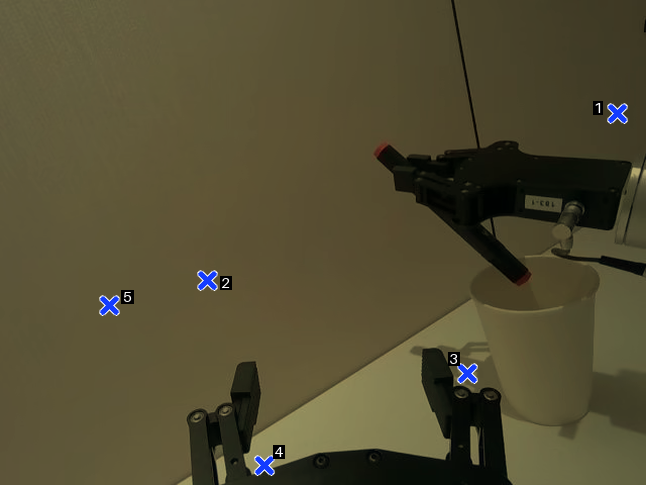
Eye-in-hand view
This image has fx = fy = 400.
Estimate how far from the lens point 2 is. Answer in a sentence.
The camera sees point 2 at a depth of 34.3 cm.
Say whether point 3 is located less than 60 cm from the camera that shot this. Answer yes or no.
yes
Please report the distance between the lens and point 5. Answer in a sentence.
The image puts point 5 at a depth of 30.8 cm.
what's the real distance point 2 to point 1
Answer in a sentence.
Measured point to point, point 2 and point 1 are 64.9 cm apart.
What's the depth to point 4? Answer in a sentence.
The z-distance from the camera to point 4 is 34.6 cm.
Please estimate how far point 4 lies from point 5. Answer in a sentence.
The segment joining point 4 and point 5 has a length of 19.0 cm.
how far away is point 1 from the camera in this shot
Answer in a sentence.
The image puts point 1 at a depth of 60.4 cm.
